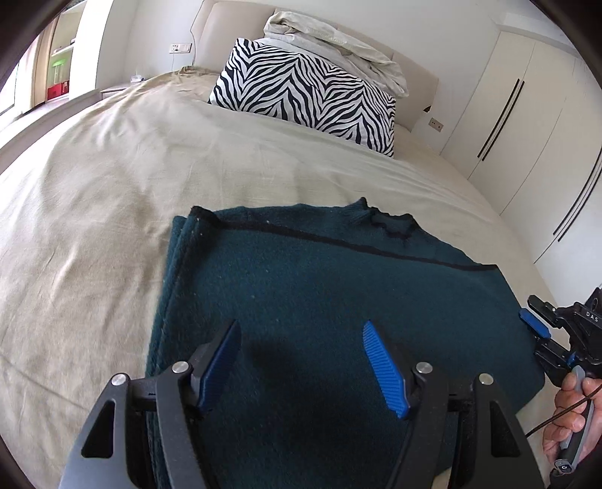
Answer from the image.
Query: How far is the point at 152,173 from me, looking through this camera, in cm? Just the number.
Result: 22.6
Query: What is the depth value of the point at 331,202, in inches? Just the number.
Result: 11.5
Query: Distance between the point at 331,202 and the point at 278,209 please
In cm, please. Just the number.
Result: 8.8
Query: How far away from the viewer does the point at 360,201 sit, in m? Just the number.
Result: 0.294
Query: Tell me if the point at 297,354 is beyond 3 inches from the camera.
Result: yep
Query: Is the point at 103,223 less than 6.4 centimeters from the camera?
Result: nope
